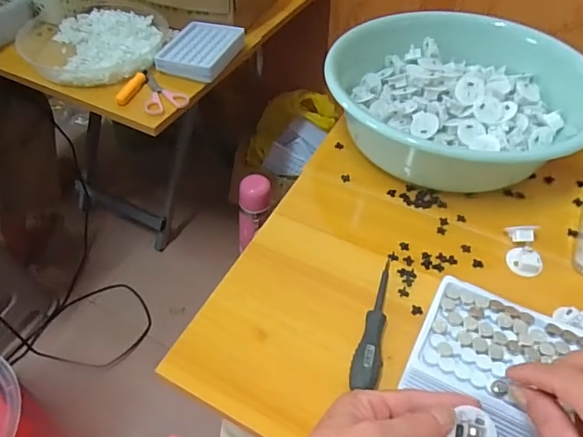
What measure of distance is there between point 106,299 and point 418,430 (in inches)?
32.72

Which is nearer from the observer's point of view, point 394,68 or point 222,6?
point 394,68

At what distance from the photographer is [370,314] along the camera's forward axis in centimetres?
43.1

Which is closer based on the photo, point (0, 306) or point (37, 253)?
point (0, 306)

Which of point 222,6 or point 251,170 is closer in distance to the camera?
point 222,6

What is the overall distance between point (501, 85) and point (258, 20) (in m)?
0.431

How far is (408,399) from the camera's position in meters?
0.339

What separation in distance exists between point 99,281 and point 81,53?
1.661ft

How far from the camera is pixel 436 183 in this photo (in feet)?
1.907

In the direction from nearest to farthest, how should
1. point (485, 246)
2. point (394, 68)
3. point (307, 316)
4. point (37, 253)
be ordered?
point (307, 316) → point (485, 246) → point (394, 68) → point (37, 253)

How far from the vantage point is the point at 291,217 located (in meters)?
0.514

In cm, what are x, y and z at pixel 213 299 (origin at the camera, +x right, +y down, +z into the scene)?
(-7.5, 7.8, 44.0)

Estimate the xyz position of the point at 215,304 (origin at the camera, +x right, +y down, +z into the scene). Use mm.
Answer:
(-73, 83, 438)

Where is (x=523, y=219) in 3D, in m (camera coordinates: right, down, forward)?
(0.249, 0.001, 0.533)

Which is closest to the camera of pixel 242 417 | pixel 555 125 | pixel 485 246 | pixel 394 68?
pixel 242 417

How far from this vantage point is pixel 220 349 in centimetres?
41.3

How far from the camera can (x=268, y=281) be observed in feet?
1.502

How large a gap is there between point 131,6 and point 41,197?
480 millimetres

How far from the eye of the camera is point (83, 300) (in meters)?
0.970

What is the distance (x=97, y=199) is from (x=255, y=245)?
782 mm

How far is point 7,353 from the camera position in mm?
833

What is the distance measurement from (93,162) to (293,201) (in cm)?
74.5

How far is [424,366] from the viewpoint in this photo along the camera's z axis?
36.8cm
